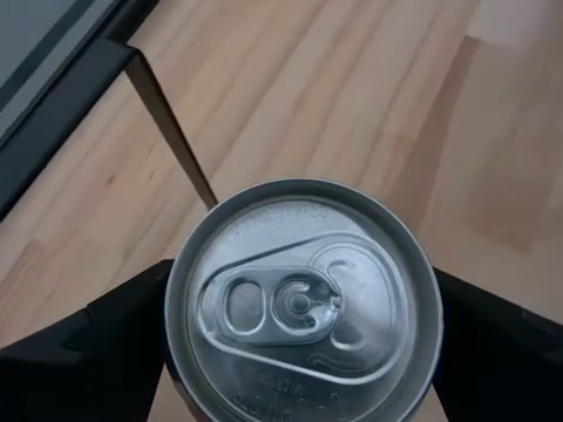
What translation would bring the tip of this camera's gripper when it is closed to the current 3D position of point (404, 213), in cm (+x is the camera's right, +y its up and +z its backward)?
(7.8, 1.8, -14.8)

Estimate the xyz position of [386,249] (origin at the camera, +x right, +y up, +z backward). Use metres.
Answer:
(0.023, -0.008, -0.086)

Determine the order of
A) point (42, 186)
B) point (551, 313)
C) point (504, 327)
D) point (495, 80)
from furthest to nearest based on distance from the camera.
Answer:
point (495, 80)
point (42, 186)
point (551, 313)
point (504, 327)

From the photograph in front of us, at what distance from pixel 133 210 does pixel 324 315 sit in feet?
0.716

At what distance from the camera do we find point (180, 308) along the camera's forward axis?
0.078 metres

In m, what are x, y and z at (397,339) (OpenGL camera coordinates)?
(0.023, -0.026, -0.078)

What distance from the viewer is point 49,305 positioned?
0.786 ft

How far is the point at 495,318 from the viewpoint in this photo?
74mm

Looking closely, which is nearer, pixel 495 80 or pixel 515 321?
pixel 515 321

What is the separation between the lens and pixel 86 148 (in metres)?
0.280

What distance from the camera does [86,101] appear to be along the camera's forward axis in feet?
0.272

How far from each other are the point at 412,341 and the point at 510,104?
0.270 metres

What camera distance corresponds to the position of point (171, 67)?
11.97 inches

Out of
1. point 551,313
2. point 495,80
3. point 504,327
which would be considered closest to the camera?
point 504,327

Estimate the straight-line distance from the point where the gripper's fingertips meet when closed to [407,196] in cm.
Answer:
17.6

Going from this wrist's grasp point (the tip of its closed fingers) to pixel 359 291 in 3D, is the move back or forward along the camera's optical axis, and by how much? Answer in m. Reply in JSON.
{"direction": "back", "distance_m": 0.029}

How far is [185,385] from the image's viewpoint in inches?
2.76

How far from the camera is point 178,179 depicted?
27.0 cm

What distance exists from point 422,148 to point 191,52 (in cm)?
19.7

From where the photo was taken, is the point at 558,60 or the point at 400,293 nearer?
the point at 400,293

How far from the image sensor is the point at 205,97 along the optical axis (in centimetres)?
29.3

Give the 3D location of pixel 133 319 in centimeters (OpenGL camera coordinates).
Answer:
(-2.9, -2.1, -7.2)

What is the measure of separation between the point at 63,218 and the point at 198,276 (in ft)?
0.746

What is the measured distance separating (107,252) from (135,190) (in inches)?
1.89

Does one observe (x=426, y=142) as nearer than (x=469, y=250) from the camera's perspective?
No

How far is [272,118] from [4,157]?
0.724 feet

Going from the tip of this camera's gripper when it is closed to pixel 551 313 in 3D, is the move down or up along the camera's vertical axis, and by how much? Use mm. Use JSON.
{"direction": "down", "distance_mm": 42}
